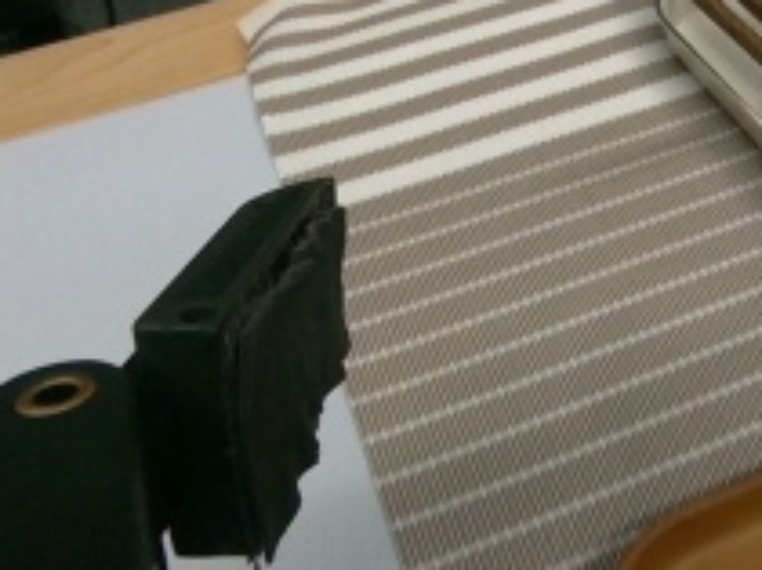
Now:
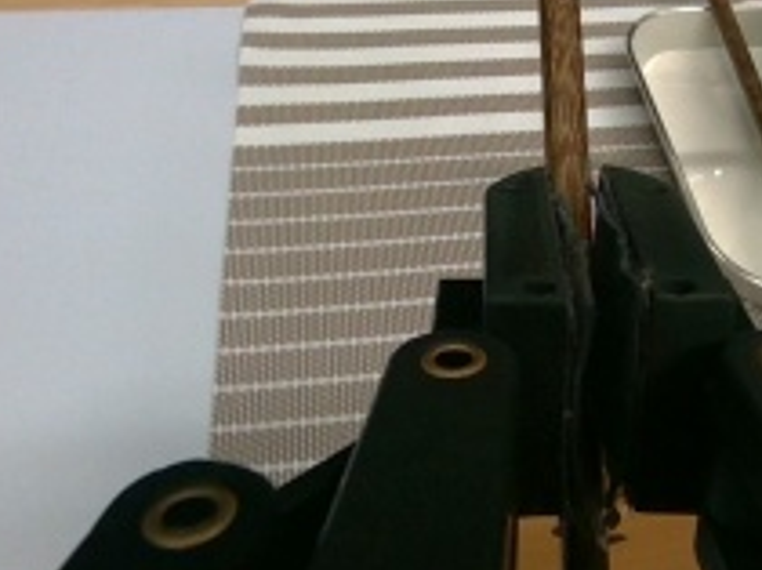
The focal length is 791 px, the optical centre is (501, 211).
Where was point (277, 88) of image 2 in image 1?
[314, 150]
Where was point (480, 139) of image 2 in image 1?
[545, 147]
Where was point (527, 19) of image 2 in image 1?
[538, 16]
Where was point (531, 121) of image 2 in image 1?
[584, 117]
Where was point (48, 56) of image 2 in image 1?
[59, 179]
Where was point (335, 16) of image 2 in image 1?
[344, 61]
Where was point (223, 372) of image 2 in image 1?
[378, 463]
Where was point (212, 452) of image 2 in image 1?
[400, 551]
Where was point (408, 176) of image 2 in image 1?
[485, 205]
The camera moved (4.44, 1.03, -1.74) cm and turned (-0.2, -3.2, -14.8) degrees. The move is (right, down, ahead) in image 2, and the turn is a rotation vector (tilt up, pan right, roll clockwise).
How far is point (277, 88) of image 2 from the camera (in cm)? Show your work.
Match in image 1: (314, 150)
Lens distortion: small
Without the rotation = (314, 150) rotated by (0.2, 3.2, 14.8) degrees = (381, 108)
Disparity in x = 381 - 277 = 104 px
Pixels from centre = 381 - 501 = -120 px
Depth = (focal length × move right - pixels from centre × move ahead) / disparity = (791 × 4.44 - (-120) × (-1.74)) / 104 = (3512.04 - 208.8) / 104 = 3303.24 / 104 = 31.8 cm
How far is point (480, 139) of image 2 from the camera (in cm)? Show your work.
Match in image 1: (545, 147)
Lens distortion: small
Without the rotation = (545, 147) rotated by (0.2, 3.2, 14.8) degrees = (604, 163)
Disparity in x = 604 - 480 = 124 px
Pixels from centre = 604 - 501 = 103 px
Depth = (focal length × move right - pixels from centre × move ahead) / disparity = (791 × 4.44 - 103 × (-1.74)) / 124 = (3512.04 - (-179.22)) / 124 = 3691.26 / 124 = 29.8 cm
